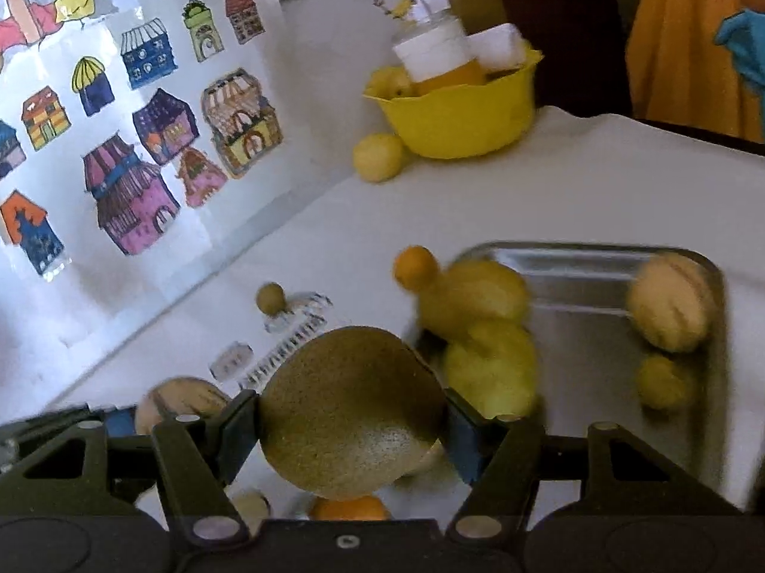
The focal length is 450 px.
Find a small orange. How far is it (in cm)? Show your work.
Location: (415, 267)
Opposite edges: (396, 282), (433, 255)
Size in the image = √((433 - 396)² + (282 - 255)²) = 46 px
Actual size ≈ 3.5 cm
Distance = focal length × actual size / size in the image = 450 × 3.5 / 46 = 34.2 cm
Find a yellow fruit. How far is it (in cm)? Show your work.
Location: (378, 155)
Opposite edges: (356, 171), (402, 143)
Size in the image = √((402 - 356)² + (171 - 143)²) = 54 px
Actual size ≈ 6.3 cm
Distance = focal length × actual size / size in the image = 450 × 6.3 / 54 = 52.5 cm
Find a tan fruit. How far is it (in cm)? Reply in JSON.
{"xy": [670, 302], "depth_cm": 19.1}
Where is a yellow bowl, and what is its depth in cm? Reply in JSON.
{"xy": [457, 122], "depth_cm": 43.1}
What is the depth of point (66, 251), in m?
0.365
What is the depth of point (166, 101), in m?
0.385
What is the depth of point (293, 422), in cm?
11.7
